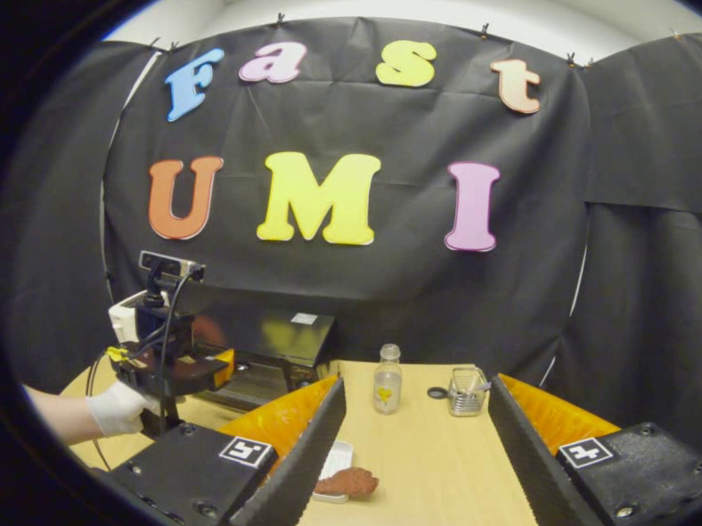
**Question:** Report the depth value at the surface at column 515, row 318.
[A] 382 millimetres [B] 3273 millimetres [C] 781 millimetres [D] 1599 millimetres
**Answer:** [C]

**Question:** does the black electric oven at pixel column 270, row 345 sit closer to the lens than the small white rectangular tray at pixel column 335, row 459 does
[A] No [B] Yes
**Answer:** [A]

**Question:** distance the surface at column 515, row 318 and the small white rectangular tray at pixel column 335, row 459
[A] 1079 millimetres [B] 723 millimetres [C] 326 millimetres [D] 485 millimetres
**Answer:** [B]

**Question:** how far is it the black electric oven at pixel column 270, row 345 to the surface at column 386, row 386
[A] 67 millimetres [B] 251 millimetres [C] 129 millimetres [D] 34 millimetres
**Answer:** [B]

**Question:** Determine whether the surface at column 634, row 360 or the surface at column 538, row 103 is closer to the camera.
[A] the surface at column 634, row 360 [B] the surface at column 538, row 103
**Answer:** [A]

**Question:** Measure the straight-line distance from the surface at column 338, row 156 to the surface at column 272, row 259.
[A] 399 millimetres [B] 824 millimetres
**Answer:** [A]

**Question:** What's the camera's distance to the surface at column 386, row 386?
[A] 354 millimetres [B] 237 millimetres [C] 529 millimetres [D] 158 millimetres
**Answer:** [C]

